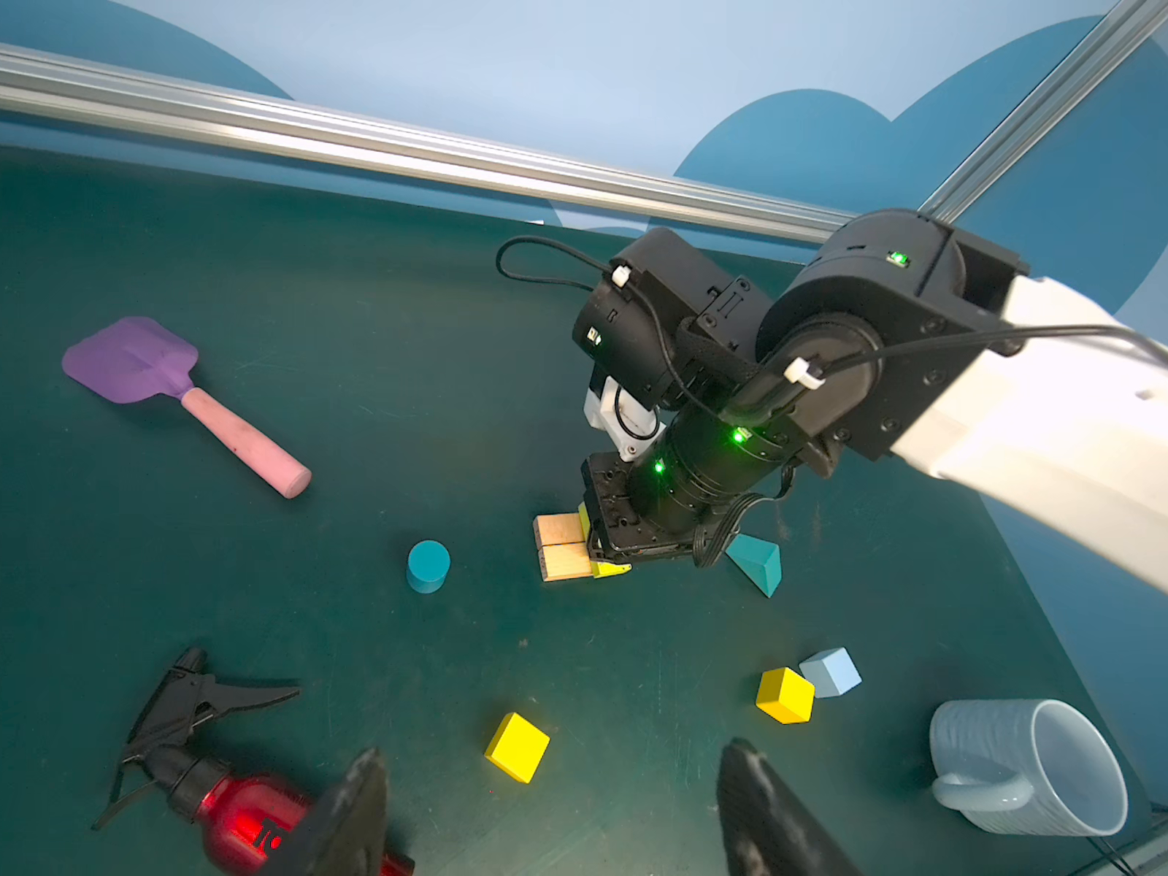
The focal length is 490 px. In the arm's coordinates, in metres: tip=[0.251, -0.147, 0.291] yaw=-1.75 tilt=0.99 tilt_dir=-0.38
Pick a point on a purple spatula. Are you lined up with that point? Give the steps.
Purple spatula: pixel (166, 380)
Going straight down, the gripper lands at: (423, 775)
Offset right in the image ~ -0.217 m
Offset up in the image ~ 0.240 m
Image right, in the arm's axes = (cos(yaw), sin(yaw)) = (cos(-1.75), sin(-1.75)) = (-0.178, -0.984)
Image up, in the arm's axes = (-sin(yaw), cos(yaw)) = (0.984, -0.178)
Move = offset right * image right + offset up * image up = -0.217 * (-0.178, -0.984) + 0.240 * (0.984, -0.178) = (0.275, 0.171) m
New position = tip + move = (0.251, -0.147) + (0.275, 0.171) = (0.526, 0.024) m
Distance to move = sqrt(0.275**2 + 0.171**2) = 0.324 m
Lined up (within 0.02 m)? 0.324 >= 0.02, so no
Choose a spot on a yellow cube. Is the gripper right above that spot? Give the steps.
Yellow cube: pixel (517, 747)
Going straight down, the gripper lands at: (423, 775)
Offset right in the image ~ 0.057 m
Offset up in the image ~ 0.015 m
Image right, in the arm's axes = (cos(yaw), sin(yaw)) = (cos(-1.75), sin(-1.75)) = (-0.178, -0.984)
Image up, in the arm's axes = (-sin(yaw), cos(yaw)) = (0.984, -0.178)
Move = offset right * image right + offset up * image up = 0.057 * (-0.178, -0.984) + 0.015 * (0.984, -0.178) = (0.005, -0.059) m
New position = tip + move = (0.251, -0.147) + (0.005, -0.059) = (0.256, -0.206) m
Distance to move = sqrt(0.005**2 + (-0.059)**2) = 0.059 m
Lined up (within 0.02 m)? 0.059 >= 0.02, so no
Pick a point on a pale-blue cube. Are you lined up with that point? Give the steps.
Pale-blue cube: pixel (830, 672)
Going straight down, the gripper lands at: (423, 775)
Offset right in the image ~ 0.333 m
Offset up in the image ~ 0.070 m
Image right, in the arm's axes = (cos(yaw), sin(yaw)) = (cos(-1.75), sin(-1.75)) = (-0.178, -0.984)
Image up, in the arm's axes = (-sin(yaw), cos(yaw)) = (0.984, -0.178)
Move = offset right * image right + offset up * image up = 0.333 * (-0.178, -0.984) + 0.070 * (0.984, -0.178) = (0.010, -0.340) m
New position = tip + move = (0.251, -0.147) + (0.010, -0.340) = (0.261, -0.487) m
Distance to move = sqrt(0.010**2 + (-0.340)**2) = 0.340 m
Lined up (within 0.02 m)? 0.340 >= 0.02, so no
